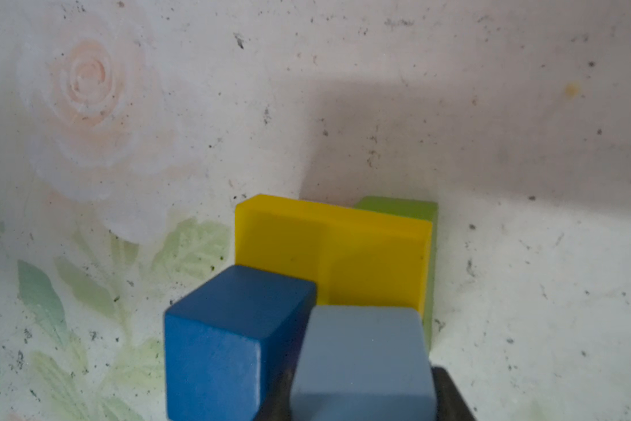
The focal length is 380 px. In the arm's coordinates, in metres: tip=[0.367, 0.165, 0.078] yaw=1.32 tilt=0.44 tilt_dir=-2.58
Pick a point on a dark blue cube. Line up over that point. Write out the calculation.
Dark blue cube: pixel (232, 347)
Spot straight below the gripper: (358, 390)
Offset right in the image ≈ -0.028 m
Offset up in the image ≈ 0.011 m
Image right, in the arm's axes = (cos(yaw), sin(yaw)) = (cos(1.32), sin(1.32)) = (0.248, 0.969)
Image up, in the arm's axes = (-sin(yaw), cos(yaw)) = (-0.969, 0.248)
Move = offset right × image right + offset up × image up = -0.028 × (0.248, 0.969) + 0.011 × (-0.969, 0.248) = (-0.018, -0.024) m
Target = tip + move = (0.367, 0.165) + (-0.018, -0.024) = (0.349, 0.141) m
Distance to move = √((-0.018)² + (-0.024)²) = 0.030 m
Lined up to begin with (within 0.02 m)? 0.030 ≥ 0.02, so no
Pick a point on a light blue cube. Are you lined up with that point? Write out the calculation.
Light blue cube: pixel (361, 353)
Spot straight below the gripper: (358, 390)
Offset right in the image ≈ 0.003 m
Offset up in the image ≈ 0.015 m
Image right, in the arm's axes = (cos(yaw), sin(yaw)) = (cos(1.32), sin(1.32)) = (0.248, 0.969)
Image up, in the arm's axes = (-sin(yaw), cos(yaw)) = (-0.969, 0.248)
Move = offset right × image right + offset up × image up = 0.003 × (0.248, 0.969) + 0.015 × (-0.969, 0.248) = (-0.014, 0.007) m
Target = tip + move = (0.367, 0.165) + (-0.014, 0.007) = (0.353, 0.172) m
Distance to move = √((-0.014)² + 0.007²) = 0.016 m
Lined up (within 0.02 m)? 0.016 < 0.02, so yes
